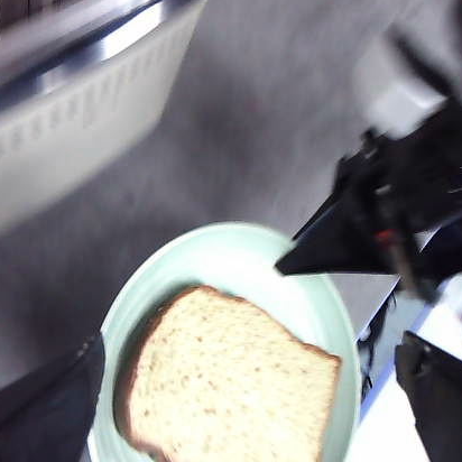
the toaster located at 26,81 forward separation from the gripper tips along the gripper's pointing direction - 17.9 cm
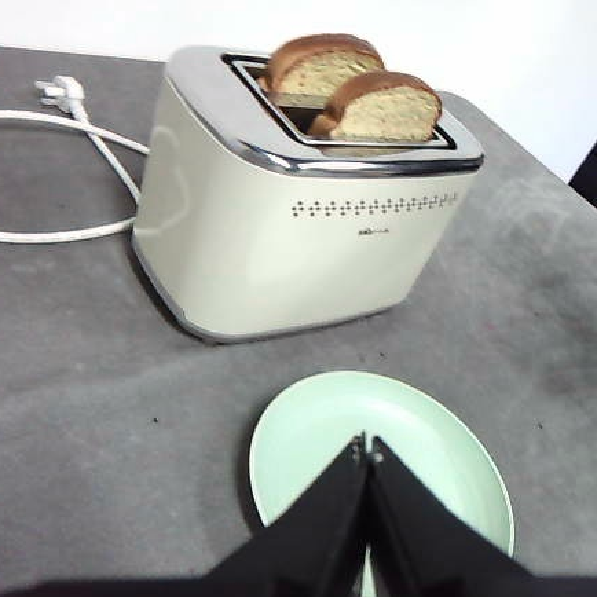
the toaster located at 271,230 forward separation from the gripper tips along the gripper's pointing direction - 30.1 cm
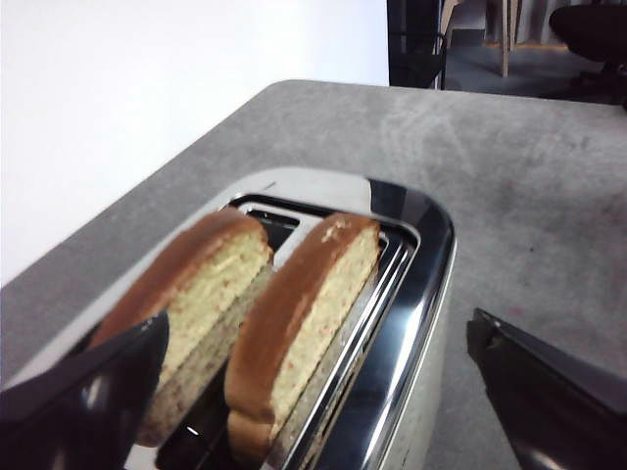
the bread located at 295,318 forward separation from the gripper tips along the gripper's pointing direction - 1.8 cm
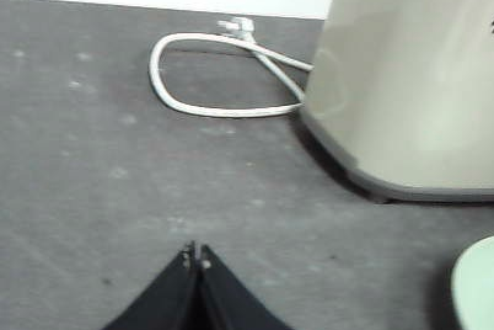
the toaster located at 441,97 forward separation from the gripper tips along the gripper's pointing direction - 24.2 cm
